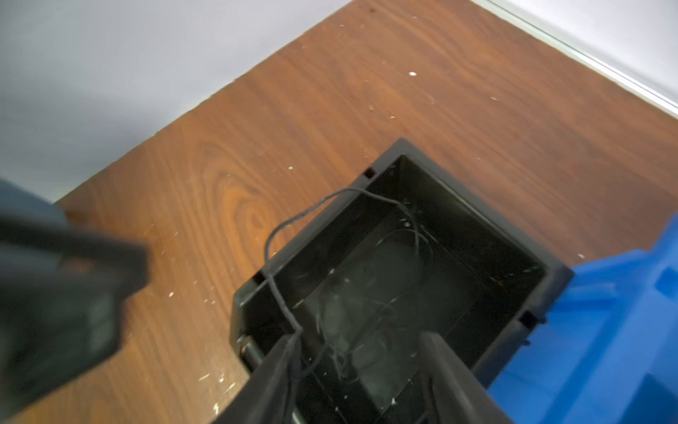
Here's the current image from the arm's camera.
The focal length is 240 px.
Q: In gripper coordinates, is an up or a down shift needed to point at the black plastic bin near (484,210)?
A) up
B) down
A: A) up
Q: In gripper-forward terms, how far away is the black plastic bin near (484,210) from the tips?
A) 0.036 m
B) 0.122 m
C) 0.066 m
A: C) 0.066 m
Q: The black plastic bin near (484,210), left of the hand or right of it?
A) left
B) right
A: B) right
